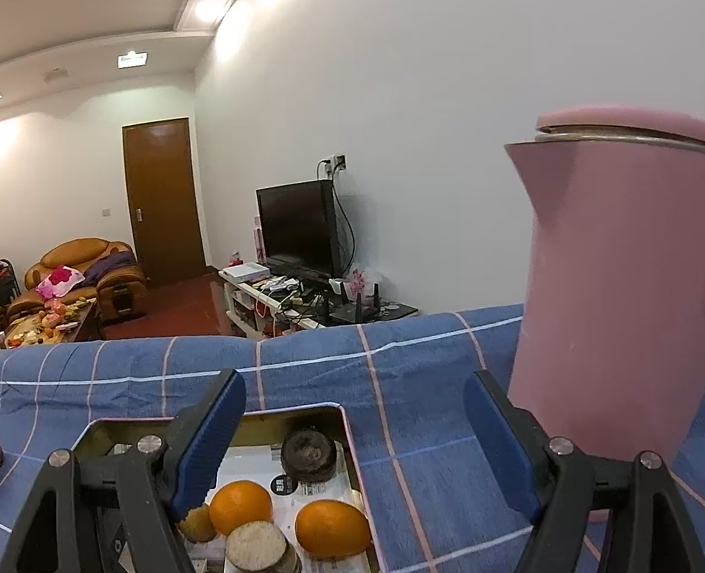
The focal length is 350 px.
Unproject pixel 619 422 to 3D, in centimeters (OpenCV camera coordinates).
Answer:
(12.4, 6.4, 11.6)

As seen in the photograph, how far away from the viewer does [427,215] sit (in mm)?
1244

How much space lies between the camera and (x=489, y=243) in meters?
1.059

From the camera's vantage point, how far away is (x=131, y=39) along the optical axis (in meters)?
2.242

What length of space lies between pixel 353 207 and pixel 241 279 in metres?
0.880

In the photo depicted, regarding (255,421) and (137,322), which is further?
(137,322)

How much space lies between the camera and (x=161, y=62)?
3.052 m

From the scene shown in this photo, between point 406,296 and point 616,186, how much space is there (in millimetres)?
1352

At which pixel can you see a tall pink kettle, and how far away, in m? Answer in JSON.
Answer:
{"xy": [630, 289], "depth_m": 0.104}

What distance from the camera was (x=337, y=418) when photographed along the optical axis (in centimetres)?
22.1

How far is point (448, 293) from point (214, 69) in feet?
10.927

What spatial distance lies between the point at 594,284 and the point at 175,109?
188.71 inches

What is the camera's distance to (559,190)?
123mm

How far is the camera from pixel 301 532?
5.65 inches

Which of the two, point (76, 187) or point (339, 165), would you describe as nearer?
point (339, 165)

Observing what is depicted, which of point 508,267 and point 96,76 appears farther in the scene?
point 96,76

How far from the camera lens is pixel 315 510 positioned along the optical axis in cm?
15.2

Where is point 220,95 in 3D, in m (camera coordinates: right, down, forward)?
(-1.289, -1.862, 2.828)
